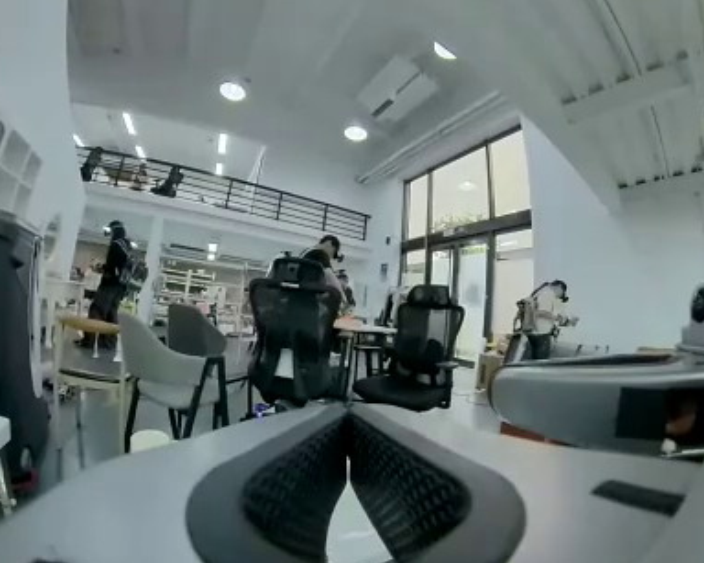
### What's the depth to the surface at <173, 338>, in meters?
The distance from the camera to the surface at <173, 338> is 1.389 meters.

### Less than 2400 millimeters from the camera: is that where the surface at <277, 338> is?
Yes.

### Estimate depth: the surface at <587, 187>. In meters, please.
Measured from the camera, the surface at <587, 187> is 2.916 meters away.

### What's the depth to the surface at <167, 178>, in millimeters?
Looking through the camera, the surface at <167, 178> is about 5207 millimeters away.

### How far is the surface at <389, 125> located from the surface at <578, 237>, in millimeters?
The actual distance between the surface at <389, 125> and the surface at <578, 237> is close to 4717 millimeters.

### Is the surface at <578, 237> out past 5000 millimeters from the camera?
No.

